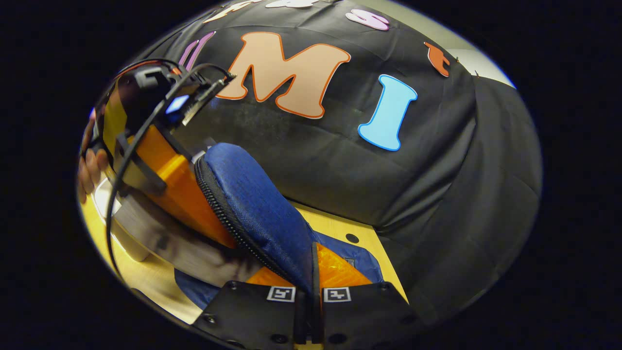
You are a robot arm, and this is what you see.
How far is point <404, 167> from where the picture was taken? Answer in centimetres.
I'd say 46.9 centimetres.
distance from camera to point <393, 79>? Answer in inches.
Around 14.2 inches.
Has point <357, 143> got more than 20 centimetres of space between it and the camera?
Yes
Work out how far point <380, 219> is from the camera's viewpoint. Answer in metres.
About 0.560 metres from the camera.
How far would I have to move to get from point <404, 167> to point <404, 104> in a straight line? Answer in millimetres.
They're about 246 millimetres apart.
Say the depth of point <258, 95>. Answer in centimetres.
It's 36.6 centimetres away.
